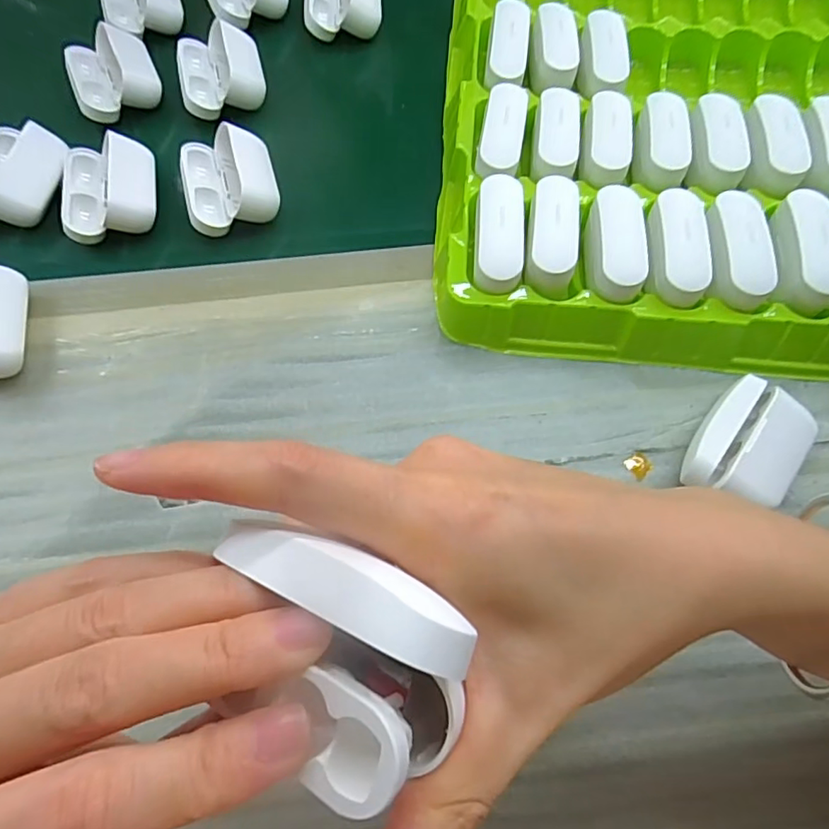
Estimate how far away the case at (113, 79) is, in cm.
37.0
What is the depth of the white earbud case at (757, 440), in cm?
26.2
